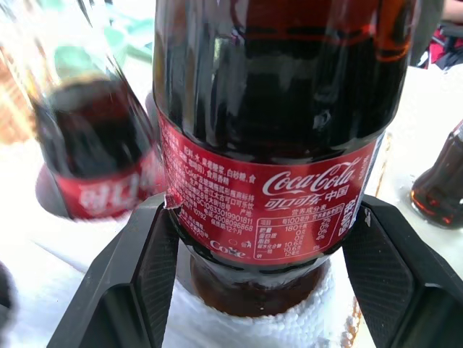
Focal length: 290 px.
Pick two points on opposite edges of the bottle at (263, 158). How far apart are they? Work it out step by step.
Actual size ≈ 4.7 cm
Endpoints: (164, 158), (374, 158)
Apparent size = 374 − 164 = 210 px
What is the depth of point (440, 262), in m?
0.062
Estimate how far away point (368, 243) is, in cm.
7.5
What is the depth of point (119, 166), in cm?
12.6
